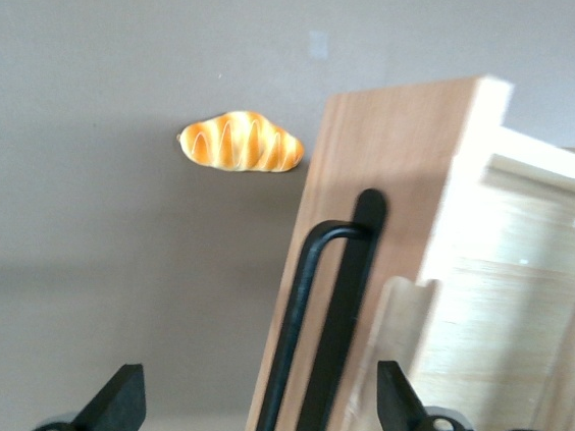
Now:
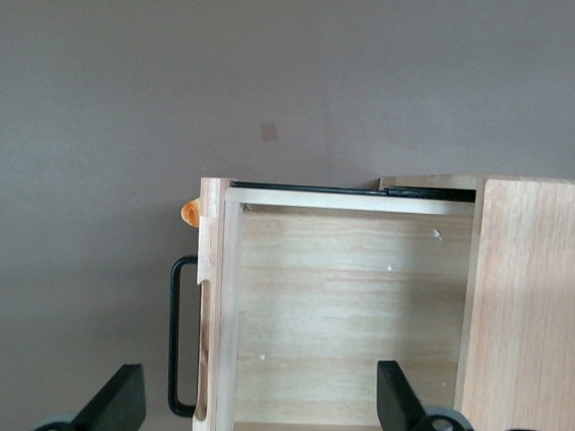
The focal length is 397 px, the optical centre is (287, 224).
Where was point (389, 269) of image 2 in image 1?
[521, 262]
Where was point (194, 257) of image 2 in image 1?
[352, 226]
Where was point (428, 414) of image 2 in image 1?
on the gripper
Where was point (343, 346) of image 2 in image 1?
[448, 360]
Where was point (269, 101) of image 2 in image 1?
[327, 1]
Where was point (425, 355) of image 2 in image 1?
[524, 367]
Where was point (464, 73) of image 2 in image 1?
[532, 35]
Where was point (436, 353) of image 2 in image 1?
[534, 365]
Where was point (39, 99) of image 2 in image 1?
out of view
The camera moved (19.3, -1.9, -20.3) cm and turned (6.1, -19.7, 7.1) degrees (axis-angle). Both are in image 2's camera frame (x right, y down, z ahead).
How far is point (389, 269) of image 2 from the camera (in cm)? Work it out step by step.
Same point in image 1: (521, 262)
Lens distortion: small
Corrected for the turn = (521, 262) rotated by (-6.1, 19.7, -7.1) degrees = (778, 276)
Parallax in x = 778 - 389 = 389 px
Pixels from centre = 778 - 287 = 491 px
Depth = (focal length × move right - pixels from centre × move ahead) / parallax = (397 × 19.3 - 491 × (-20.3)) / 389 = (7662.1 - (-9967.3)) / 389 = 17629.4 / 389 = 45.3 cm
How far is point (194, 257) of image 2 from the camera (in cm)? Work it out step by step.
Same point in image 1: (352, 226)
Lens distortion: small
Corrected for the turn = (352, 226) rotated by (-6.1, 19.7, -7.1) degrees = (510, 253)
Parallax in x = 510 - 194 = 316 px
Pixels from centre = 510 - 287 = 223 px
Depth = (focal length × move right - pixels from centre × move ahead) / parallax = (397 × 19.3 - 223 × (-20.3)) / 316 = (7662.1 - (-4526.9)) / 316 = 12189 / 316 = 38.6 cm
